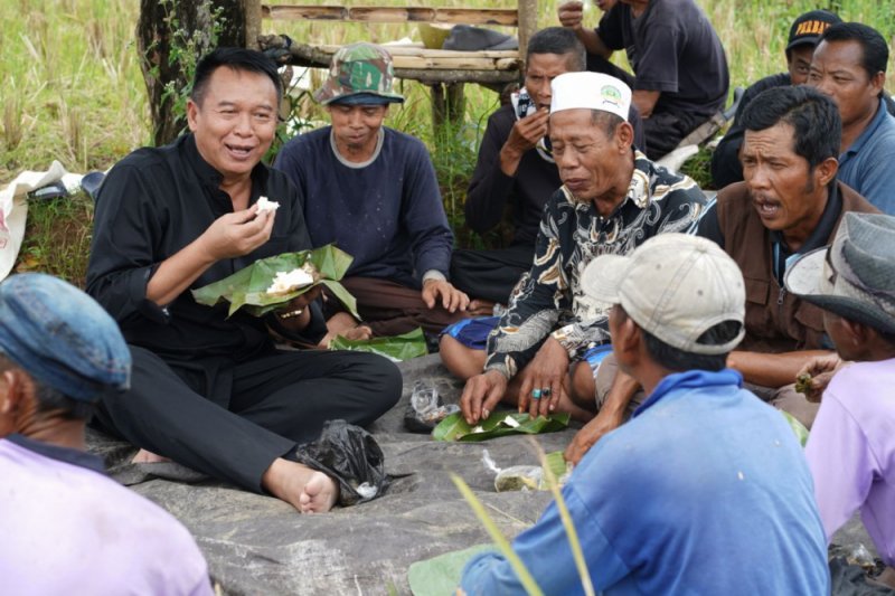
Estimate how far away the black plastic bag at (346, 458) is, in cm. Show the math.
Edge pixels: (322, 428), (384, 491)
Physical span ≈ 30.8 cm
Span in pixels = √((384 − 322)² + (491 − 428)²) = 88 px
Focal length ≈ 1260 px
Depth = focal length × physical span ÷ span in pixels = 1260 × 30.8 ÷ 88 = 441.0 cm
